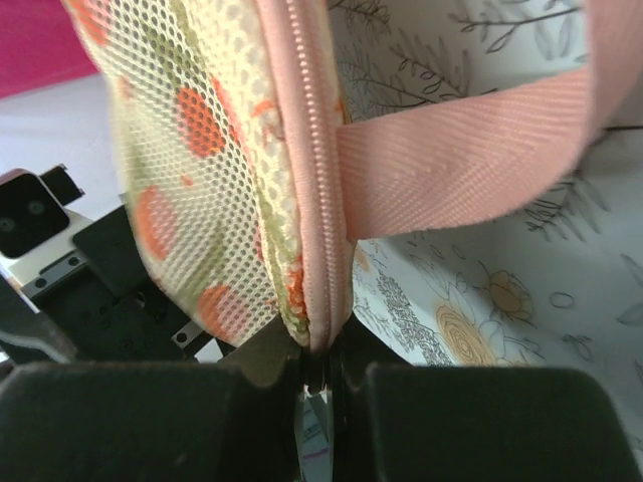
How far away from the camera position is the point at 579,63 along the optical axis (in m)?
0.063

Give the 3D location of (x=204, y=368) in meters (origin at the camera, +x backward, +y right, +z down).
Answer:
(-0.039, -0.012, 0.012)

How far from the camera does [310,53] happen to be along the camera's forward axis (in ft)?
0.237

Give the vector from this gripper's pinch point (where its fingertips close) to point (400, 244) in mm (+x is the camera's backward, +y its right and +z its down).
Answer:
(-28, 37, -20)

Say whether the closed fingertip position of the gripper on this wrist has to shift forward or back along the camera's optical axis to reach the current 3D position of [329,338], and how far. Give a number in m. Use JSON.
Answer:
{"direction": "back", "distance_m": 0.052}

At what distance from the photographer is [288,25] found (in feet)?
0.229

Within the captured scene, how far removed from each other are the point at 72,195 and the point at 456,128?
0.843 ft

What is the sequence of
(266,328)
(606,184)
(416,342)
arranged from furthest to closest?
(416,342)
(266,328)
(606,184)

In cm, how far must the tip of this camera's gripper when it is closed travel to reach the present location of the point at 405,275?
5.9

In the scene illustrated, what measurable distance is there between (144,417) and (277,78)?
61 mm

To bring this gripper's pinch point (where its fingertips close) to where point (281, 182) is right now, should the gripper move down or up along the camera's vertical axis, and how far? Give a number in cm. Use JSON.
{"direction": "up", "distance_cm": 3.2}

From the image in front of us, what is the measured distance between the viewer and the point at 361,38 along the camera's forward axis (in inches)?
4.76

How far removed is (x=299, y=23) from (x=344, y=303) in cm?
6.0

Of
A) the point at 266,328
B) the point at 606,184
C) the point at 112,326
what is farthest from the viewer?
the point at 112,326

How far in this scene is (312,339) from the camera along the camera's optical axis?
97 millimetres

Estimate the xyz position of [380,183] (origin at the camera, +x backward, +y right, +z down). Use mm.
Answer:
(-83, 12, -13)

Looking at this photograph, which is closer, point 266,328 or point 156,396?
point 156,396

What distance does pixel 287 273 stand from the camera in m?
0.089

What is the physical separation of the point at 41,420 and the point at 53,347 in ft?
0.590

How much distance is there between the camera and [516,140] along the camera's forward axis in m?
0.074

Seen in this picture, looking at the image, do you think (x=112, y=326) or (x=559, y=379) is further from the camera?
(x=112, y=326)

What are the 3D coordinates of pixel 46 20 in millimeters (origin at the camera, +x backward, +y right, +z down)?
(-465, -328, -268)

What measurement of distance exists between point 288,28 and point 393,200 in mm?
39

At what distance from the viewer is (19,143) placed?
2.073 ft

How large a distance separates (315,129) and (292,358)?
0.050 m

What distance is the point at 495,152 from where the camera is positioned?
76 mm

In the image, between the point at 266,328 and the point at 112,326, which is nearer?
the point at 266,328
